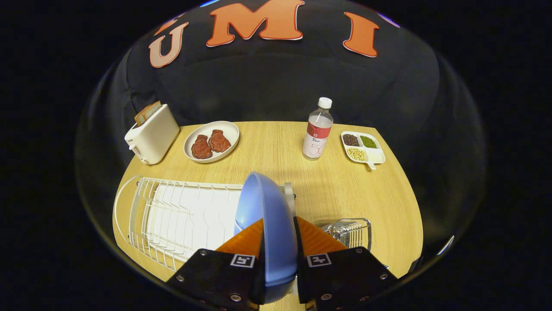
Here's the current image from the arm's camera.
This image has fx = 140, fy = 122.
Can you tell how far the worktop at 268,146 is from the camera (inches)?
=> 16.2 in
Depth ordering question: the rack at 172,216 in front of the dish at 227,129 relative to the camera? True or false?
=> true
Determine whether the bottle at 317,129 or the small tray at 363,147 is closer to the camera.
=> the bottle
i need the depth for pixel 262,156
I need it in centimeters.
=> 38.6 cm
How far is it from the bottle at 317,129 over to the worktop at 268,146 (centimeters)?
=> 17.1 cm
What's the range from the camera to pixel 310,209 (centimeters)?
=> 28.8 cm
